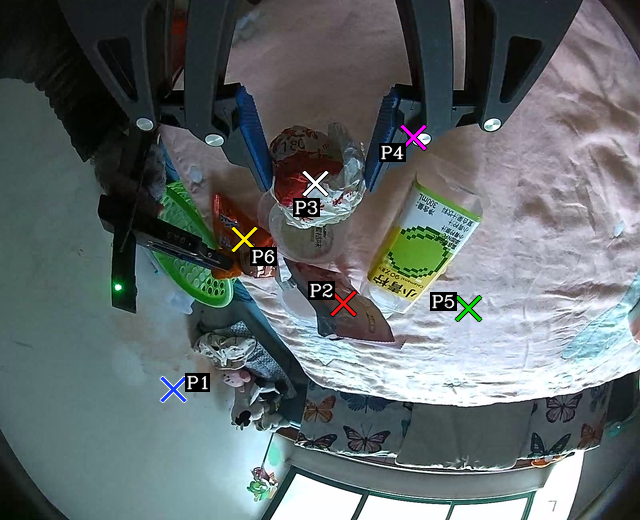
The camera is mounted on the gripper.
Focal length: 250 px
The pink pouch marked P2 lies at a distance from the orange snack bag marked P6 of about 0.149 metres.
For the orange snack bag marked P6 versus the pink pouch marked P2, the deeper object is the orange snack bag.
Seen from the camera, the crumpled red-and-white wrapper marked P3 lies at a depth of 0.109 metres.
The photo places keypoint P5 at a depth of 0.236 metres.
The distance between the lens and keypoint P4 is 0.073 metres.
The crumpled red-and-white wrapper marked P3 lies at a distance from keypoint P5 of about 0.233 metres.
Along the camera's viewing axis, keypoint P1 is 0.891 metres out.
